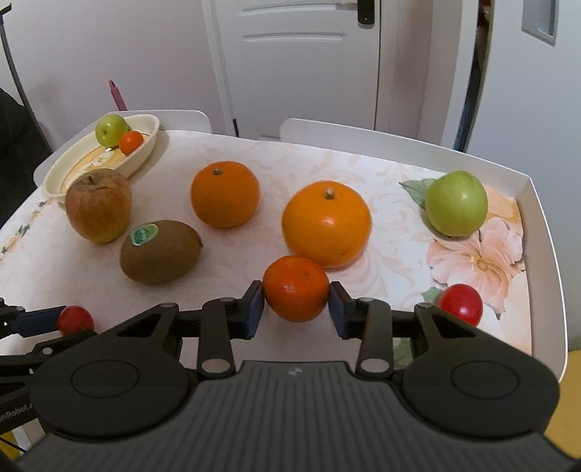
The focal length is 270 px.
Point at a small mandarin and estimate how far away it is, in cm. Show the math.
Pixel: (295, 288)
Edges: (291, 322), (299, 256)
Apparent span = √((299 - 291)² + (322 - 256)²) = 66 px
Physical span ≈ 3.4 cm
Distance = focal length × physical span / apparent span = 270 × 3.4 / 66 = 13.9 cm
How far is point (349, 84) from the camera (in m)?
1.005
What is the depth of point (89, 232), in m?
0.187
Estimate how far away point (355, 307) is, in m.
0.103
